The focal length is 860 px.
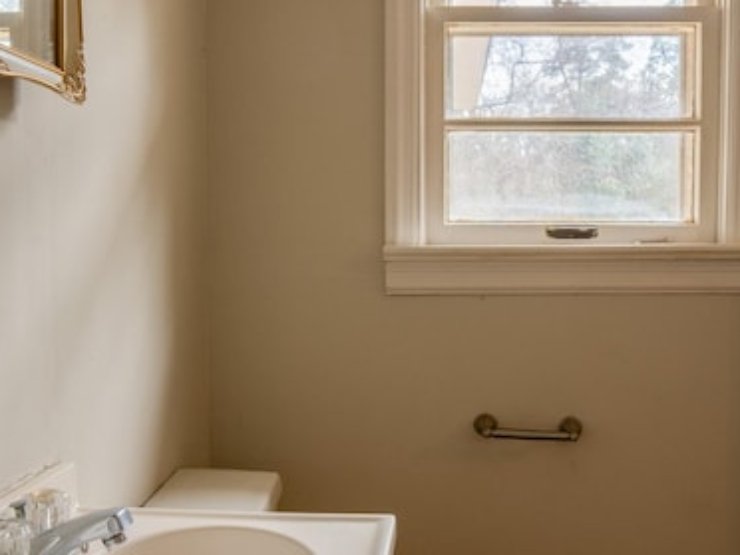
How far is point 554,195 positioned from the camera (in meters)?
1.87

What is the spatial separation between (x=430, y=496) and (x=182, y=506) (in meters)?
0.61

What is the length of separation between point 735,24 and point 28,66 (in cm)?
139

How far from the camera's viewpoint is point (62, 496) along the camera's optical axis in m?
1.03

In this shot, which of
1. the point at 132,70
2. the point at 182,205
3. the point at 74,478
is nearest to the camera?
the point at 74,478

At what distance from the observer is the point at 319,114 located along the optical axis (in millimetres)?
1826

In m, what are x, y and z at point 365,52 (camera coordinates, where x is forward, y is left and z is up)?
(1.82, 0.01, 0.47)

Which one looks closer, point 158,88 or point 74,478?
point 74,478

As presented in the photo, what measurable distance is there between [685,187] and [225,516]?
1251mm

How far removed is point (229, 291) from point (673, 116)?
3.35ft

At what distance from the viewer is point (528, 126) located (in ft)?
6.07

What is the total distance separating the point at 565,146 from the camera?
1.87 m

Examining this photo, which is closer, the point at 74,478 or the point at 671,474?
the point at 74,478

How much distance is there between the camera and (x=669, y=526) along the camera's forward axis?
1.80 m

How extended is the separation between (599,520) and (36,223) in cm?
130

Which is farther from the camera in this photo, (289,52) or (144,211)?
(289,52)

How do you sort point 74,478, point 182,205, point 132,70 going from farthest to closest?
point 182,205
point 132,70
point 74,478

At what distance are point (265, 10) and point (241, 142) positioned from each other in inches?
10.8

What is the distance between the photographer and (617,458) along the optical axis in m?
1.80

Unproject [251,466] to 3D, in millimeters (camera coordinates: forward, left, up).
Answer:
(1849, 255, -409)

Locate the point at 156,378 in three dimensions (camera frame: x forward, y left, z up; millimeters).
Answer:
(1508, 372, -178)

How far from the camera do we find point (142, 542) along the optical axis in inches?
41.6

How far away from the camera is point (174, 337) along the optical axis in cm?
162
